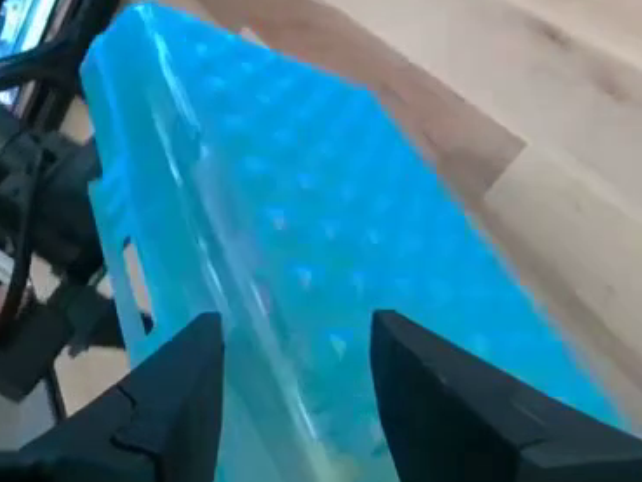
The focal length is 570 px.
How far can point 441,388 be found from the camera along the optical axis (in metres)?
0.08

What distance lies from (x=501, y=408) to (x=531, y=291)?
17.8 cm

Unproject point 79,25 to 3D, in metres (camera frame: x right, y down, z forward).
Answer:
(-0.253, -0.226, 0.562)

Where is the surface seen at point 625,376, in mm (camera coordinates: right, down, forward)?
(106, 48, 212)

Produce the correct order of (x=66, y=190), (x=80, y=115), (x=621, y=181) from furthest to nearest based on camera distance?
(x=80, y=115) → (x=66, y=190) → (x=621, y=181)

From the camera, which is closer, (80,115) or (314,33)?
(314,33)

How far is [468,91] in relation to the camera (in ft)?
0.89

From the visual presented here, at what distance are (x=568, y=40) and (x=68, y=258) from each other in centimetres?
23.4

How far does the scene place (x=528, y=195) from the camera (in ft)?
0.81

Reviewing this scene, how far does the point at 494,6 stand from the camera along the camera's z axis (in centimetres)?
27.1

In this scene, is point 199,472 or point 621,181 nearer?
point 199,472

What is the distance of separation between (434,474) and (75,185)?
0.21 m

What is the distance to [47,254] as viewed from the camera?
24.6cm

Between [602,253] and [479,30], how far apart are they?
11.9 centimetres

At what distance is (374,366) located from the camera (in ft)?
0.35

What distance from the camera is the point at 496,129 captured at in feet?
0.85

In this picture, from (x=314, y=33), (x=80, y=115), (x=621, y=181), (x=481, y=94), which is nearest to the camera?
(x=621, y=181)

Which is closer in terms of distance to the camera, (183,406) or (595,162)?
(183,406)

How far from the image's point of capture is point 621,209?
0.22 m

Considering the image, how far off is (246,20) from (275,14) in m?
0.03

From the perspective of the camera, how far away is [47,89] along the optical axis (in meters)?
0.60

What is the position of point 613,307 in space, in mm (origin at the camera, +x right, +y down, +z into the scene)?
(105, 24, 218)

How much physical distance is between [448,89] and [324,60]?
0.09m
